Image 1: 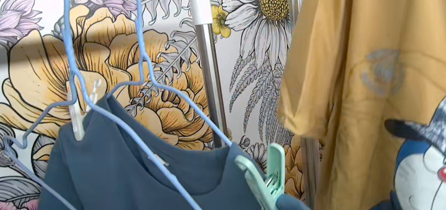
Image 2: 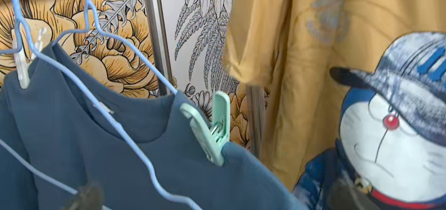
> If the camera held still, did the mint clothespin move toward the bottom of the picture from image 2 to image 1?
yes
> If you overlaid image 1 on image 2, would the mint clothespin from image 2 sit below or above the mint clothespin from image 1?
above
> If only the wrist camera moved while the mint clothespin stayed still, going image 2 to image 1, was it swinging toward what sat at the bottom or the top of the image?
the top
